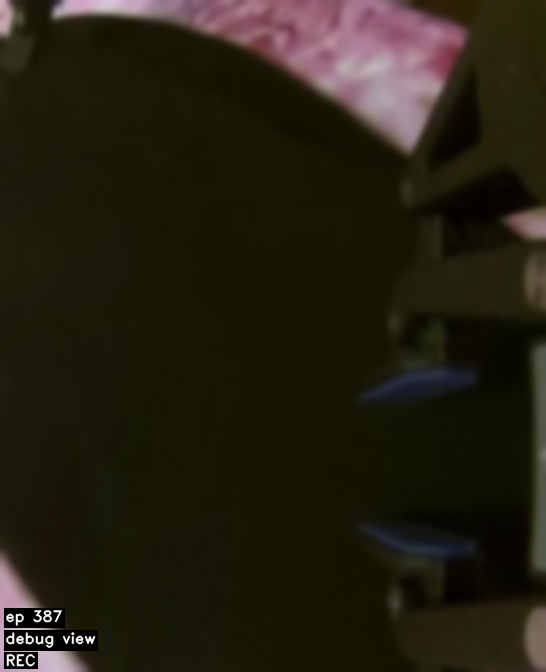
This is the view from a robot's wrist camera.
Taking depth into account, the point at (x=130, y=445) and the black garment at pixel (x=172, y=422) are 22 mm apart.
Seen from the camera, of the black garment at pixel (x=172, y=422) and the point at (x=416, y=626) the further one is the black garment at pixel (x=172, y=422).
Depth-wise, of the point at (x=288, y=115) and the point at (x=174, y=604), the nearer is the point at (x=174, y=604).
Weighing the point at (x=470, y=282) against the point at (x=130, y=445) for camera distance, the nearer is the point at (x=470, y=282).
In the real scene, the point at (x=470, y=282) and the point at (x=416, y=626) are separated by 55 mm, point to point.
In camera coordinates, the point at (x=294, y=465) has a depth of 205 mm.
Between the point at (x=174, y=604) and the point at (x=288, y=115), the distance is 208 mm.
